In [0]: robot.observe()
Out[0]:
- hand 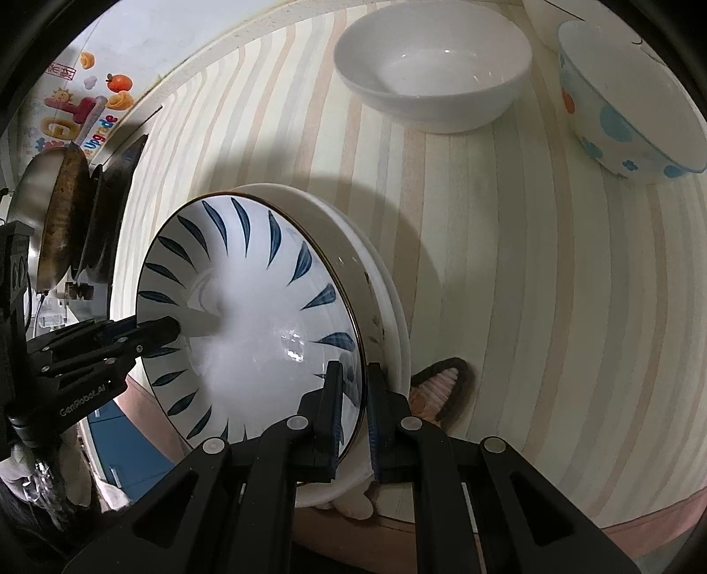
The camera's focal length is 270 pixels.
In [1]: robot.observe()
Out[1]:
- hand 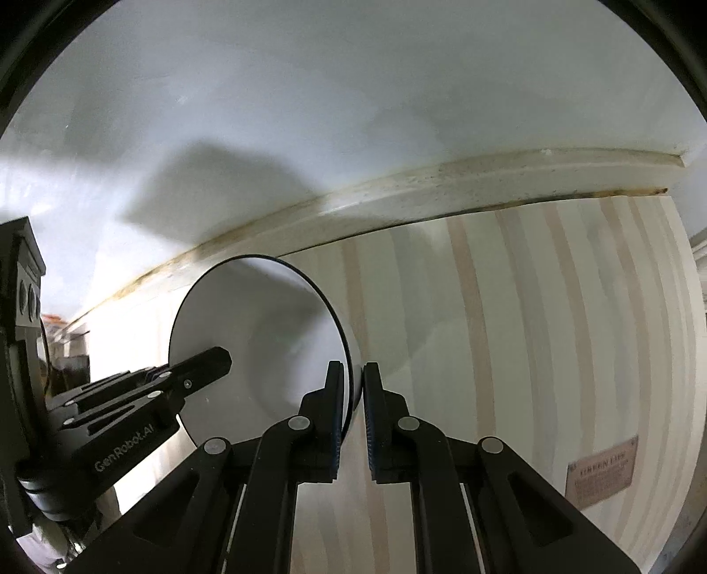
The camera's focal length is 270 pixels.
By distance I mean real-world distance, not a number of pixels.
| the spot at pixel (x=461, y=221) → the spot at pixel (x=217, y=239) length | 171 millimeters. |
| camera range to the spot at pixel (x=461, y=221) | 161 millimeters. |
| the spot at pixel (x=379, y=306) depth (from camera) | 171 millimeters. |
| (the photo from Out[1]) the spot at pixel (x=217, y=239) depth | 183 millimeters. |
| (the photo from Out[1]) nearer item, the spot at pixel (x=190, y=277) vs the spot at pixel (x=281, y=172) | The spot at pixel (x=281, y=172). |
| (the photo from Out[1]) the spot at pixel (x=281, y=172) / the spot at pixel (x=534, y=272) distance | 159 millimeters. |
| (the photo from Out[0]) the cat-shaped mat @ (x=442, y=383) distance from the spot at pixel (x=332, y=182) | 142 millimeters. |
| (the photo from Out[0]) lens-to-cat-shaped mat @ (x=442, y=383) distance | 143 millimeters. |
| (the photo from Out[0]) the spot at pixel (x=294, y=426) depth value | 75 millimeters. |
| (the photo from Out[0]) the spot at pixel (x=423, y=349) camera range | 148 millimeters. |
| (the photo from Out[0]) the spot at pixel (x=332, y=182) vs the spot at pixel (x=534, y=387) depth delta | 46 millimeters. |
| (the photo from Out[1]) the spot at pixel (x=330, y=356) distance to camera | 149 millimeters. |
